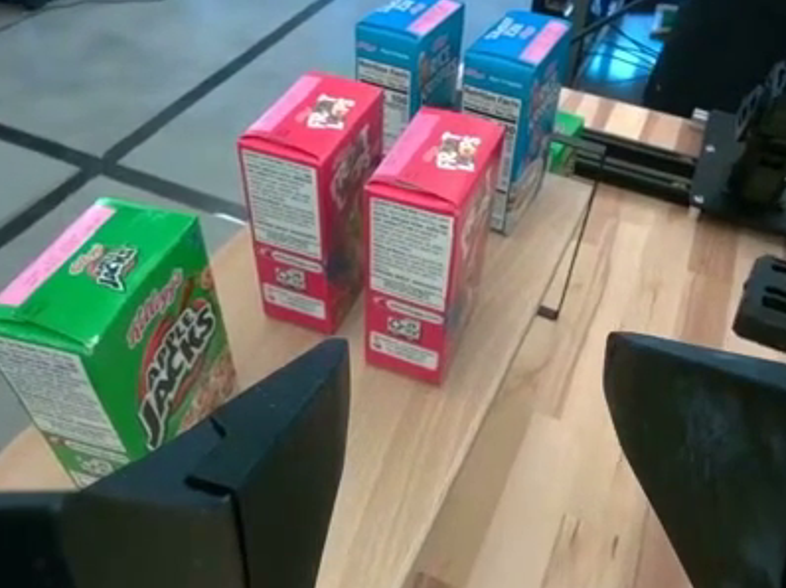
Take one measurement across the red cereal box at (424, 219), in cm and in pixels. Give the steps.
Physical span ~ 13.6 cm
Opposite edges: (400, 371), (443, 111)
Span in the image = sqrt((443 - 400)**2 + (371 - 111)**2) = 264 px
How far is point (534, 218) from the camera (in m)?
0.45
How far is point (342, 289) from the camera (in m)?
0.35
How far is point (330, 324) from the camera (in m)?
0.36
